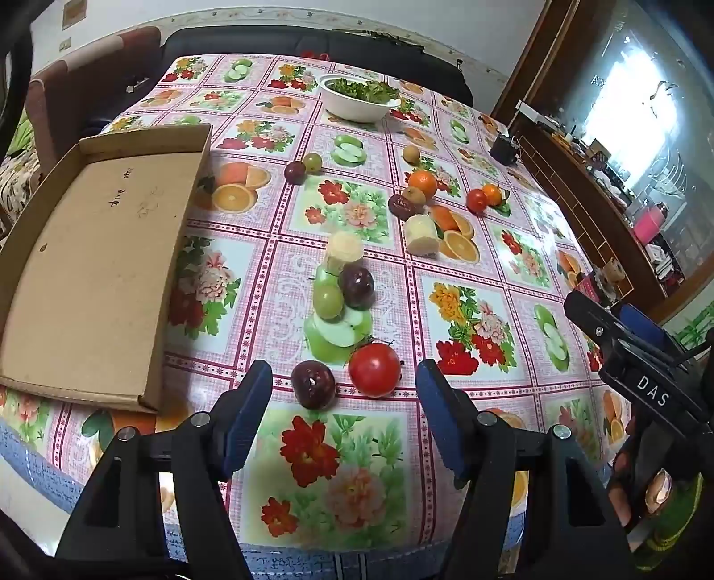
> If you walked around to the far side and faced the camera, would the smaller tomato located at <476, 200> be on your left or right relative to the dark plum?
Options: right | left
left
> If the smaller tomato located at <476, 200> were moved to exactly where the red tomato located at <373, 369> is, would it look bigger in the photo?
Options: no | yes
yes
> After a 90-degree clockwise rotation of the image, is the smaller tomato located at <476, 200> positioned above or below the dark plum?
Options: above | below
below
